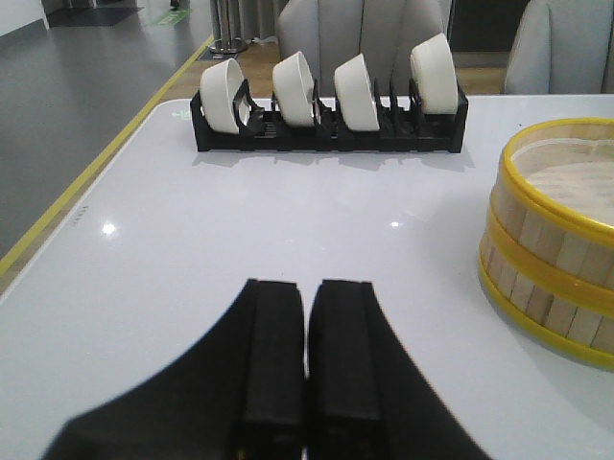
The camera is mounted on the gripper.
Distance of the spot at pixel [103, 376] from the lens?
The picture puts the spot at pixel [103, 376] at a depth of 39.4 cm.
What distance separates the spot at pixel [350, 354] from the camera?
The spot at pixel [350, 354] is at a depth of 8.6 cm.
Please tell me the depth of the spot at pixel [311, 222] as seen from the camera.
From where the picture was taken, the spot at pixel [311, 222] is about 56.9 cm away.
